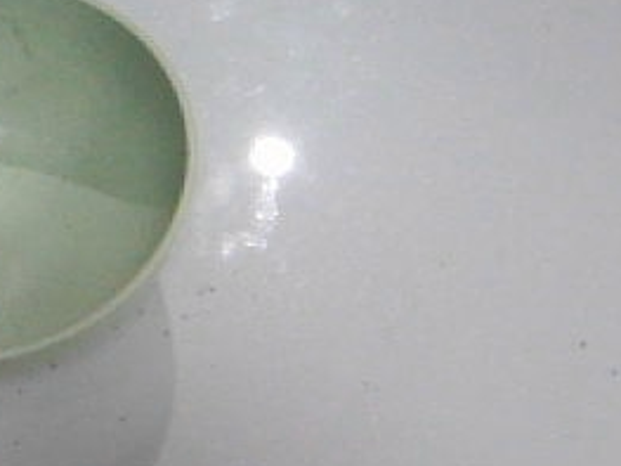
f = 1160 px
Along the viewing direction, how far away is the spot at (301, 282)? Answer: 386 millimeters
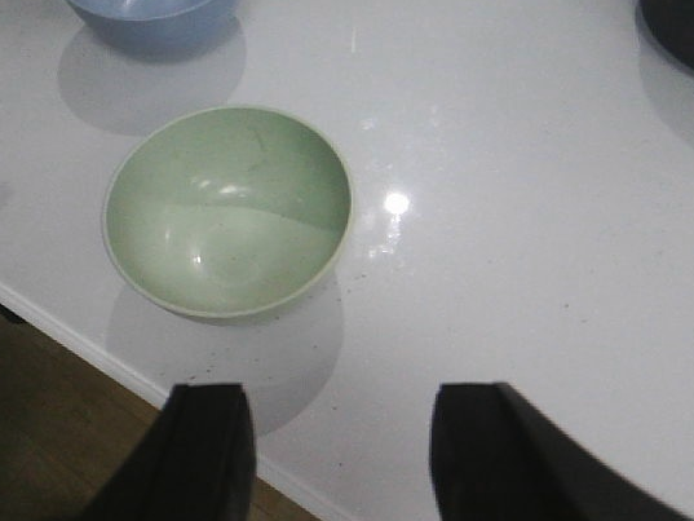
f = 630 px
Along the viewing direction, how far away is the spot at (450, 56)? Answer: 468 millimeters
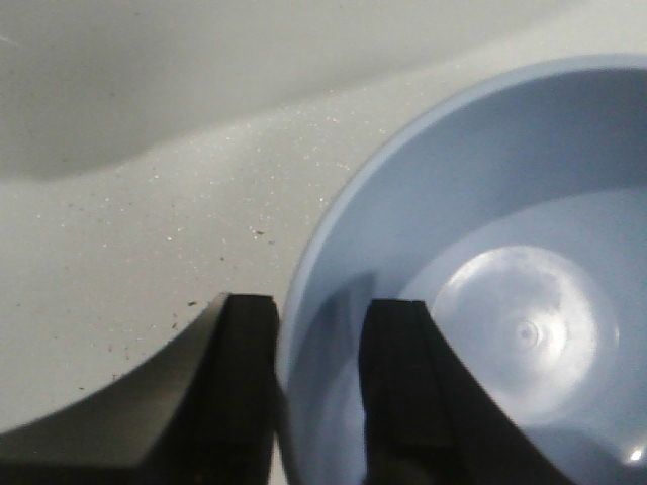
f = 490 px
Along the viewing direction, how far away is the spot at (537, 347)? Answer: 151 millimeters
